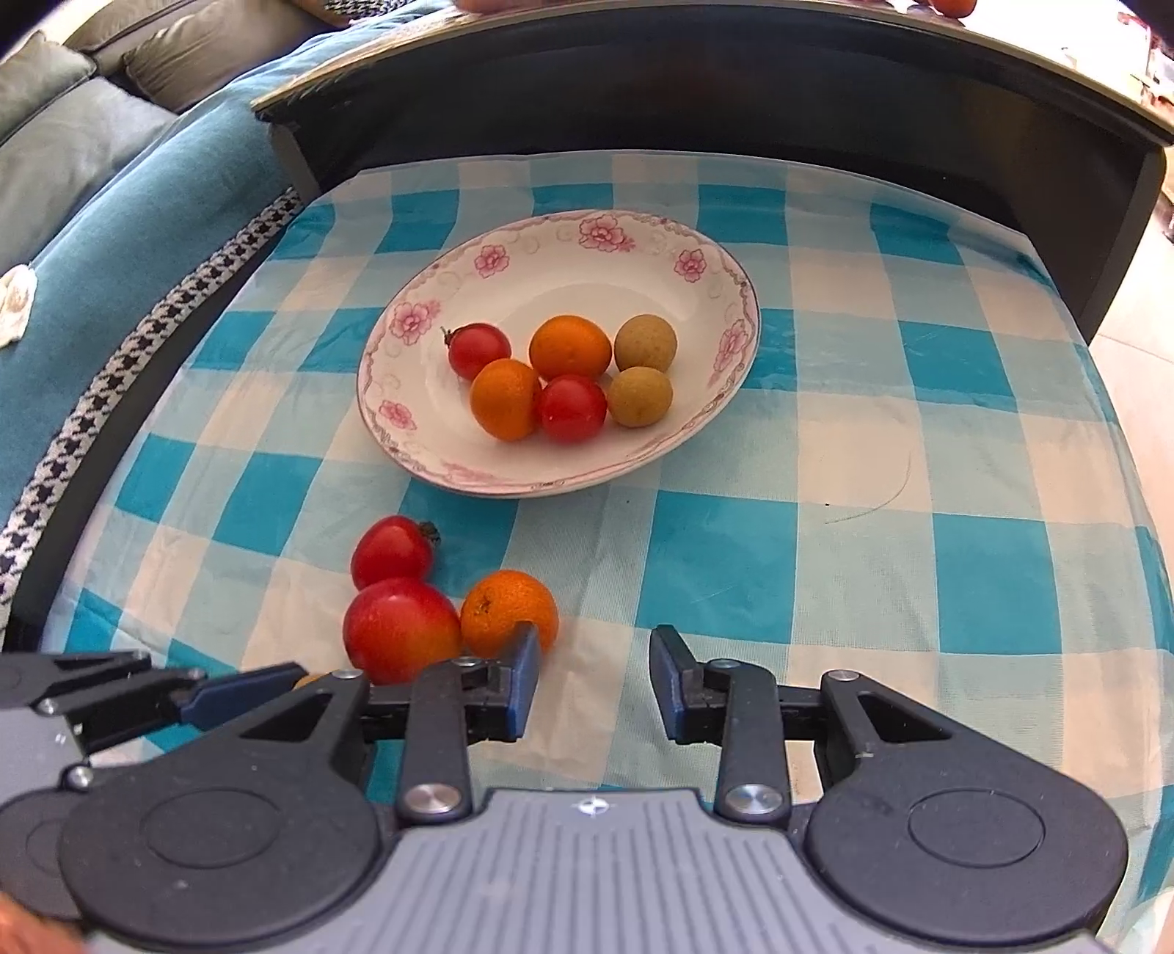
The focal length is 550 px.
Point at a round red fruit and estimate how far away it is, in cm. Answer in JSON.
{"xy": [572, 405], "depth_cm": 20.6}
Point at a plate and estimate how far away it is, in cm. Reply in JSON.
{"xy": [605, 266], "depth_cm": 27.1}
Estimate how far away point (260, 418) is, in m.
0.273
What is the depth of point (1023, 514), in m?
0.172
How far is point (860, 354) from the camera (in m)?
0.229
